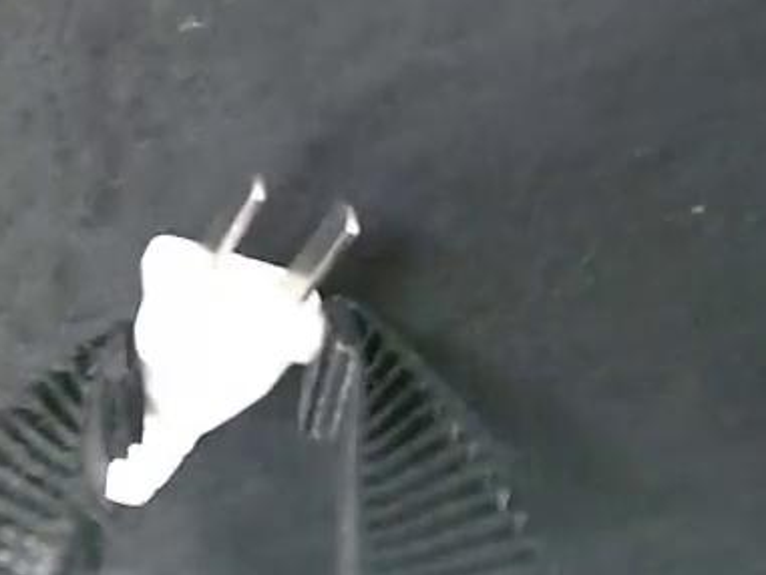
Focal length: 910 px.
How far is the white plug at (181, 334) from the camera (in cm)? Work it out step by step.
True span: about 2.0 cm
Opposite edges: (141, 288), (244, 408)
Span in the image = sqrt((244 - 141)^2 + (408 - 288)^2) = 158 px
Distance = focal length * true span / span in the image = 910 * 2.0 / 158 = 11.5 cm
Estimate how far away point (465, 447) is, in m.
0.096
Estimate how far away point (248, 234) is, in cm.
12.5
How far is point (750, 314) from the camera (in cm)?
11.9
